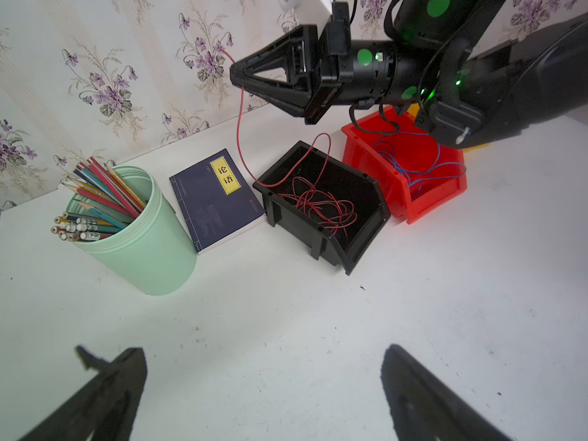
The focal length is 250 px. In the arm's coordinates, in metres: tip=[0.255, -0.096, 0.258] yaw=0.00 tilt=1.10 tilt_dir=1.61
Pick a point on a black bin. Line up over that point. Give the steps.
Black bin: pixel (350, 184)
Going straight down, the gripper lands at: (280, 392)
Error right in the picture ≈ 0.122 m
Error up in the picture ≈ 0.250 m
Picture right, in the arm's axes = (cos(yaw), sin(yaw)) = (cos(0.00), sin(0.00)) = (1.000, 0.000)
Picture up, in the arm's axes = (-sin(yaw), cos(yaw)) = (0.000, 1.000)
Move = error right * picture right + error up * picture up = 0.122 * (1.000, 0.000) + 0.250 * (0.000, 1.000) = (0.122, 0.250) m
New position = tip + move = (0.255, -0.096) + (0.122, 0.250) = (0.377, 0.154) m
Length of the move = sqrt(0.122^2 + 0.250^2) = 0.278 m
Lined up before the move (within 0.02 m)? 0.278 >= 0.02, so no
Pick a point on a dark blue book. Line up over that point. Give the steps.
Dark blue book: pixel (220, 205)
Going straight down, the gripper lands at: (280, 392)
Error right in the picture ≈ -0.096 m
Error up in the picture ≈ 0.263 m
Picture right, in the arm's axes = (cos(yaw), sin(yaw)) = (cos(0.00), sin(0.00)) = (1.000, 0.000)
Picture up, in the arm's axes = (-sin(yaw), cos(yaw)) = (0.000, 1.000)
Move = error right * picture right + error up * picture up = -0.096 * (1.000, 0.000) + 0.263 * (0.000, 1.000) = (-0.096, 0.263) m
New position = tip + move = (0.255, -0.096) + (-0.096, 0.263) = (0.159, 0.167) m
Length of the move = sqrt((-0.096)^2 + 0.263^2) = 0.280 m
Lined up before the move (within 0.02 m)? 0.280 >= 0.02, so no
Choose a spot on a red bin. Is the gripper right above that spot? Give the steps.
Red bin: pixel (411, 203)
Going straight down, the gripper lands at: (280, 392)
Error right in the picture ≈ 0.204 m
Error up in the picture ≈ 0.213 m
Picture right, in the arm's axes = (cos(yaw), sin(yaw)) = (cos(0.00), sin(0.00)) = (1.000, 0.000)
Picture up, in the arm's axes = (-sin(yaw), cos(yaw)) = (0.000, 1.000)
Move = error right * picture right + error up * picture up = 0.204 * (1.000, 0.000) + 0.213 * (0.000, 1.000) = (0.204, 0.213) m
New position = tip + move = (0.255, -0.096) + (0.204, 0.213) = (0.459, 0.117) m
Length of the move = sqrt(0.204^2 + 0.213^2) = 0.295 m
Lined up (within 0.02 m)? 0.295 >= 0.02, so no
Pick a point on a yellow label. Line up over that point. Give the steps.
Yellow label: pixel (227, 179)
Going straight down, the gripper lands at: (280, 392)
Error right in the picture ≈ -0.087 m
Error up in the picture ≈ 0.321 m
Picture right, in the arm's axes = (cos(yaw), sin(yaw)) = (cos(0.00), sin(0.00)) = (1.000, 0.000)
Picture up, in the arm's axes = (-sin(yaw), cos(yaw)) = (0.000, 1.000)
Move = error right * picture right + error up * picture up = -0.087 * (1.000, 0.000) + 0.321 * (0.000, 1.000) = (-0.087, 0.321) m
New position = tip + move = (0.255, -0.096) + (-0.087, 0.321) = (0.168, 0.225) m
Length of the move = sqrt((-0.087)^2 + 0.321^2) = 0.333 m
Lined up before the move (within 0.02 m)? 0.333 >= 0.02, so no
